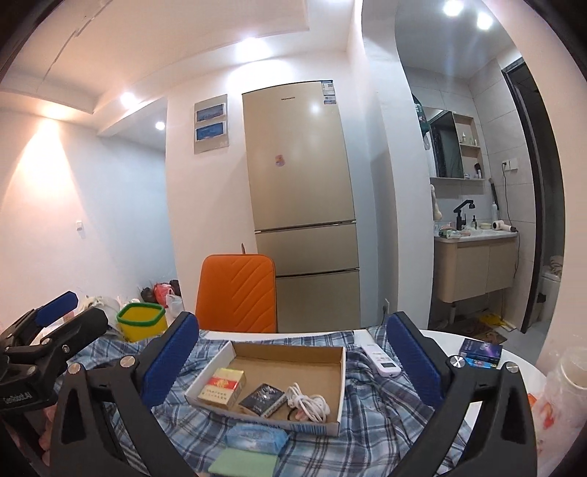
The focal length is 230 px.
Relative to the camera, the dark small pack at 262,400 sits at a depth of 29 centimetres.
The spot at pixel 400,206 appears at a camera distance of 114 centimetres.
The distance between the lens and the soft light-blue packet at 257,439 is 20 centimetres.
Seen from the camera, the open cardboard box at 343,370 lies at a depth of 32 centimetres.
Relative to the red-and-gold pack at 222,389, the yellow tub at 141,324 is further back by 13 centimetres.
